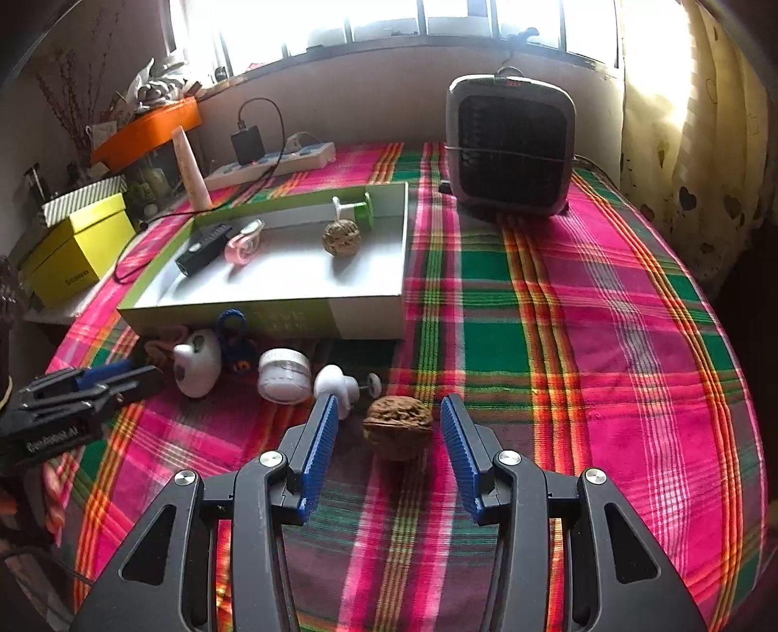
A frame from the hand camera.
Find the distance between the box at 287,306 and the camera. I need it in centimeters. It's 15.6 centimeters away.
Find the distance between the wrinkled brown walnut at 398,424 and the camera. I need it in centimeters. It's 11.6 centimeters away.
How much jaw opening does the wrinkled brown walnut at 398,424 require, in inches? Roughly 1.1 inches.
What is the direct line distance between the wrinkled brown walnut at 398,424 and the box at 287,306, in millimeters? Approximately 87 millimeters.
